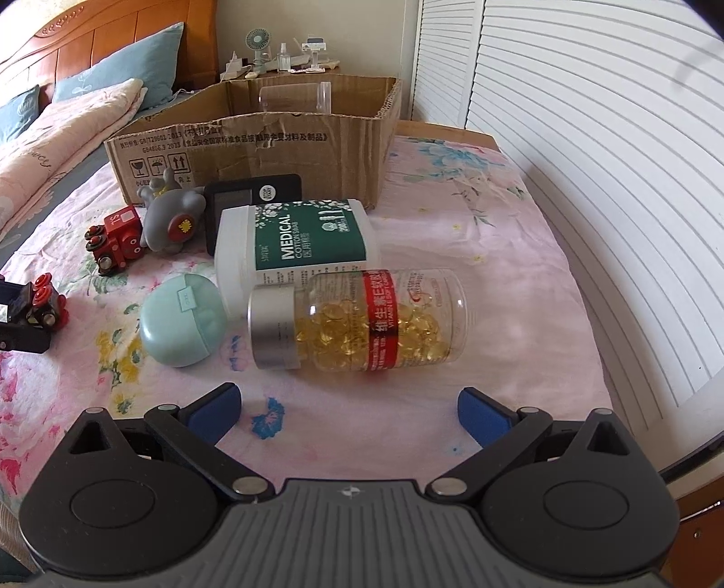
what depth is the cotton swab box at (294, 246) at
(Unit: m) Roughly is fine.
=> Approx. 0.16 m.
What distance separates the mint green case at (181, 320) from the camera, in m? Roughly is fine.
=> Approx. 0.15 m.
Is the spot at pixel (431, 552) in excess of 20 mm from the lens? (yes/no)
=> Yes.
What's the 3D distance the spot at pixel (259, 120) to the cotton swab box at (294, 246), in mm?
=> Approx. 116 mm.
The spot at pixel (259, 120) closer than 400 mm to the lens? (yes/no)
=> Yes.
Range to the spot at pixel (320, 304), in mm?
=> Approx. 137 mm.
